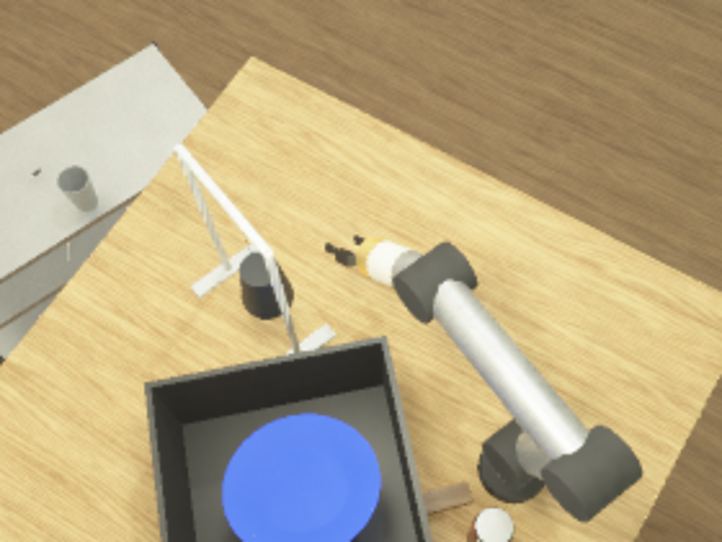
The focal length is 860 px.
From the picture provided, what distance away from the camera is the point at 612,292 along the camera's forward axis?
164.7 centimetres

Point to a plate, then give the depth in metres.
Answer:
(300, 486), 1.335 metres

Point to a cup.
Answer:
(261, 287)

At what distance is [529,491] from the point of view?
4.752 feet

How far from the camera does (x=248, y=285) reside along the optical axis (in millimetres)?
1337

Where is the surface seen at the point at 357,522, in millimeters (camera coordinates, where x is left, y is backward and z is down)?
(6, -1270, 383)

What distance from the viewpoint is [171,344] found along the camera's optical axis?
1634mm

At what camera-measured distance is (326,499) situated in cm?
131.6

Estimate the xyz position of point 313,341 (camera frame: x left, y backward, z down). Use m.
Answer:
(0.091, -1.613, 0.137)

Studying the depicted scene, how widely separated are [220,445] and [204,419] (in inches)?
2.22

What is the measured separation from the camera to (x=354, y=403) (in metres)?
1.564

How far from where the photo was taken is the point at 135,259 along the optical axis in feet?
5.641

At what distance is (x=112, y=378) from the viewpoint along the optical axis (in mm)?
1608
